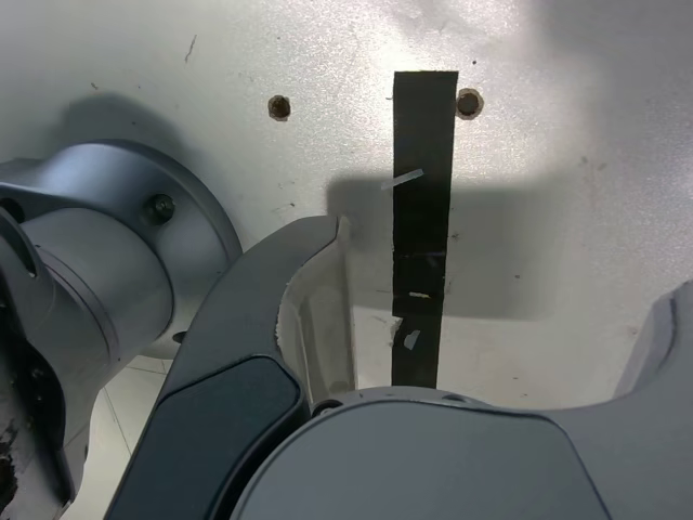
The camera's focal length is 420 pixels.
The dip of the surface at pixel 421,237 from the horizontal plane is 0 degrees.
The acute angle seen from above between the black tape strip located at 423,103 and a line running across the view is 87 degrees.
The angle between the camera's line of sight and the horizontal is 60 degrees.
